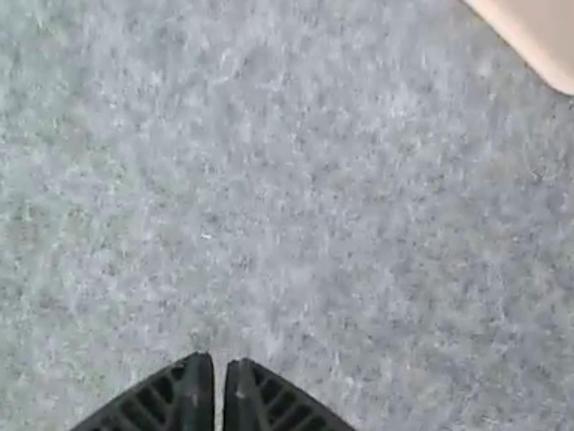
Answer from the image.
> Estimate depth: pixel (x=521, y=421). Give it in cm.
approx. 26.0 cm
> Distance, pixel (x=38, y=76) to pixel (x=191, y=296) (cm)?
approx. 9.6 cm
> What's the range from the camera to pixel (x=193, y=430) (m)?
approx. 0.117 m
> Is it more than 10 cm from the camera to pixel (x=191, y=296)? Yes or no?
yes
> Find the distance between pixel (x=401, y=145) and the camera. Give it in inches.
approx. 10.0 in
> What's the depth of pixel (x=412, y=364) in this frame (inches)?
approx. 10.1 in
